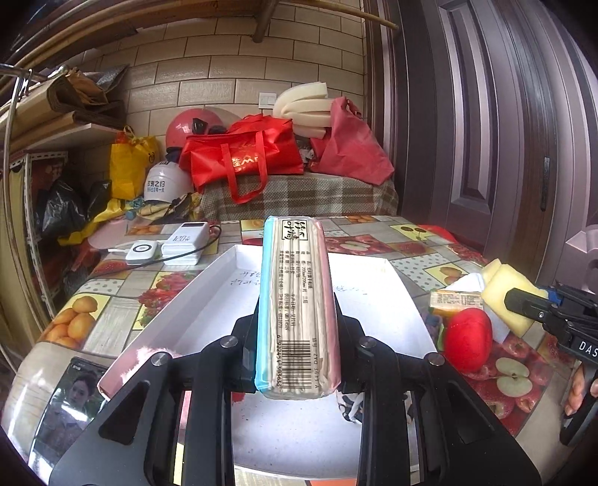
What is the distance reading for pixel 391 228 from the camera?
2.074ft

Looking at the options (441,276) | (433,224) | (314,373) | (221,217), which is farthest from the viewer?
(433,224)

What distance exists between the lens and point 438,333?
18.7cm

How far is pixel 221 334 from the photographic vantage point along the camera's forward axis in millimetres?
224

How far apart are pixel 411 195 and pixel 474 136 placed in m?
0.390

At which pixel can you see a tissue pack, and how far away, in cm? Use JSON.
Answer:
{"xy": [297, 303], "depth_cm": 7.8}

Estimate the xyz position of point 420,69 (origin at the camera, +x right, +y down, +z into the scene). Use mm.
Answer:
(553, -775, 685)

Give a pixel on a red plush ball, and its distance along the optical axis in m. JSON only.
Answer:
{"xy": [467, 338], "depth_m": 0.155}

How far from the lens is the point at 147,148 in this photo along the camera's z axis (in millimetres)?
722

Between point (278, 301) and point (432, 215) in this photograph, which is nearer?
point (278, 301)

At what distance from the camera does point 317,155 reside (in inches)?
34.22

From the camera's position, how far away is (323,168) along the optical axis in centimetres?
83.8

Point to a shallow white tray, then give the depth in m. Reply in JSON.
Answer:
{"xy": [209, 277], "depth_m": 0.290}

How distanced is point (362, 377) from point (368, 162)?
80.7 centimetres

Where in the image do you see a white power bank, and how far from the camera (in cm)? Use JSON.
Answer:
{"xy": [187, 239], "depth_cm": 39.0}

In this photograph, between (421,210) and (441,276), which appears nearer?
(441,276)

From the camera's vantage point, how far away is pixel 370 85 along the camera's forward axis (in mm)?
894

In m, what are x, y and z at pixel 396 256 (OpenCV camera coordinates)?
(0.212, 0.025, 0.455)

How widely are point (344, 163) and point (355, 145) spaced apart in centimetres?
7.9

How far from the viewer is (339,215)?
81.8 centimetres

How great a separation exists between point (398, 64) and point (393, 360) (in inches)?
44.79

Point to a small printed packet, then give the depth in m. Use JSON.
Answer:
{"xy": [454, 301], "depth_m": 0.207}
